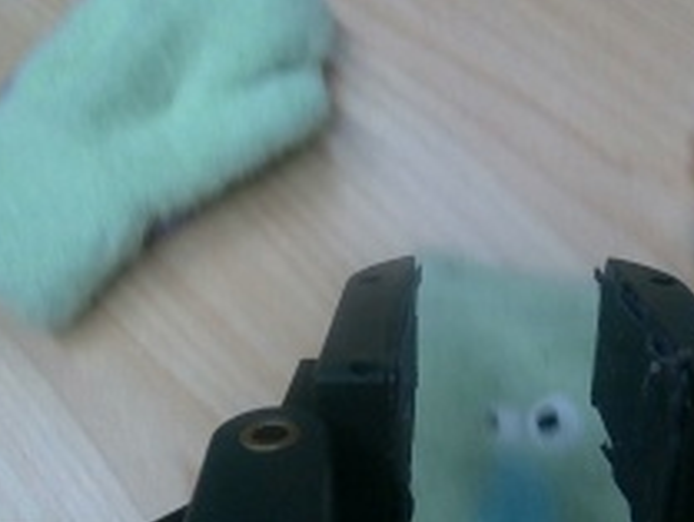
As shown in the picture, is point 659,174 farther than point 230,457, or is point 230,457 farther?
point 659,174

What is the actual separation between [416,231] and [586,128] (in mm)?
56

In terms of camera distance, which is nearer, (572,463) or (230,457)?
(230,457)

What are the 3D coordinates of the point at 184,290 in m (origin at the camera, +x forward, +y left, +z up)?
(0.179, 0.038, -0.007)

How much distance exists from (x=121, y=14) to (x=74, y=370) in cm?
9.2

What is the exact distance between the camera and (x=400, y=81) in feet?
0.67

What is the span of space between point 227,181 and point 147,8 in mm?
53

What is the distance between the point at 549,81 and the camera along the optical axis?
199 mm

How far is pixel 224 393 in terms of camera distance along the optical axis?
0.544ft

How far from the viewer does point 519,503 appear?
0.12m

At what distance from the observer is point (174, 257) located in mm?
184

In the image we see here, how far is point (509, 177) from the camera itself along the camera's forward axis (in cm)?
18.5

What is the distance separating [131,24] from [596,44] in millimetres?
127

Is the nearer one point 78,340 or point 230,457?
point 230,457

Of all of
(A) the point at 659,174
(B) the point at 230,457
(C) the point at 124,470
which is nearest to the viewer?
(B) the point at 230,457

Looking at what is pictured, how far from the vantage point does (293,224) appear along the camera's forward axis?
0.608 ft

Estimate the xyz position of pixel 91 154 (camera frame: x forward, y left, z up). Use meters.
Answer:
(0.179, 0.059, 0.025)

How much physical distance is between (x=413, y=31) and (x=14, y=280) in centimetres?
12.5

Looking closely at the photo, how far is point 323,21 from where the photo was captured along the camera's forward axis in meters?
0.19

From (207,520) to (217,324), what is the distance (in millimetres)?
115

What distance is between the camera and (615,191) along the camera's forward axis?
0.589 feet

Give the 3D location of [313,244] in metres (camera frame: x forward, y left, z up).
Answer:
(0.182, 0.008, 0.004)

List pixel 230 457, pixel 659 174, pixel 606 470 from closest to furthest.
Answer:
1. pixel 230 457
2. pixel 606 470
3. pixel 659 174
